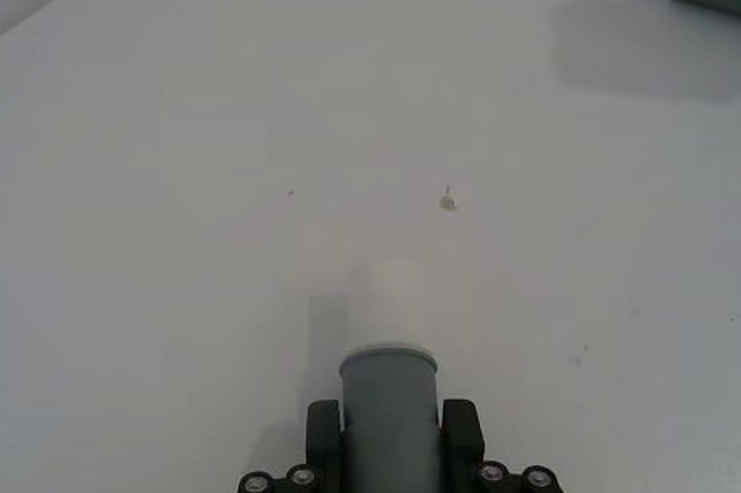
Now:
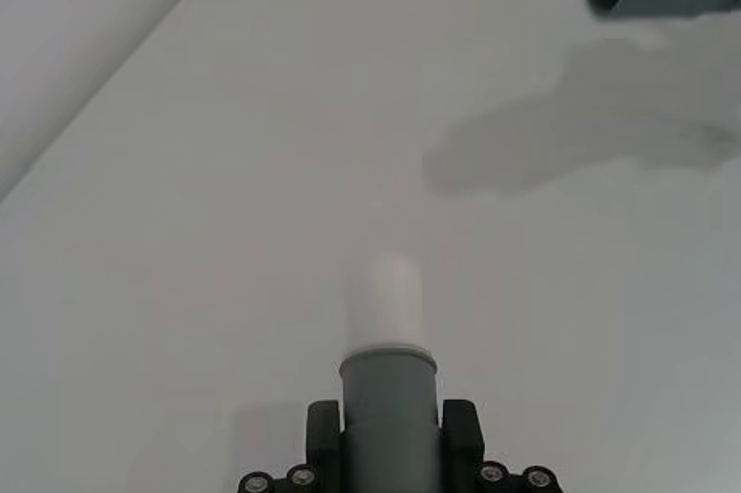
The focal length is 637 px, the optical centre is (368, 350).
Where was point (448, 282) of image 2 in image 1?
[592, 233]
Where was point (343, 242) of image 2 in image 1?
[472, 150]
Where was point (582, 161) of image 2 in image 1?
out of view
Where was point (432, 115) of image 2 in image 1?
[607, 29]
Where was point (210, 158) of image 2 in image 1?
[328, 7]
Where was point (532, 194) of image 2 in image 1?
[713, 153]
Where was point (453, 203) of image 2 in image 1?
[614, 139]
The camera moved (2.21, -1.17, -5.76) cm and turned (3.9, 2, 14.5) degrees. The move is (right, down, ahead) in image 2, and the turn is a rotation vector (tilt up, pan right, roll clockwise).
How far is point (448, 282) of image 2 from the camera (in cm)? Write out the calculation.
Match in image 1: (592, 233)
Lens distortion: small
With the camera's turn undone = (592, 233) rotated by (-3.9, -2, -14.5) degrees = (535, 230)
Disparity in x = 535 − 448 = 87 px
Pixels from centre = 535 − 368 = 167 px
Depth = (focal length × move right − pixels from centre × move ahead) / disparity = (637 × 2.21 − 167 × (-5.76)) / 87 = (1407.77 − (-961.92)) / 87 = 2369.69 / 87 = 27.2 cm
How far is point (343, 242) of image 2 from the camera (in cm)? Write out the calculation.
Match in image 1: (472, 150)
Lens distortion: small
With the camera's turn undone = (472, 150) rotated by (-3.9, -2, -14.5) degrees = (401, 181)
Disparity in y = 181 − 242 = -61 px
Pixels from centre = 181 − 350 = -169 px
Depth = (focal length × move down − pixels from centre × move ahead) / disparity = (637 × (-1.17) − (-169) × (-5.76)) / (-61) = (-745.29 − 973.44) / (-61) = -1718.73 / (-61) = 28.2 cm
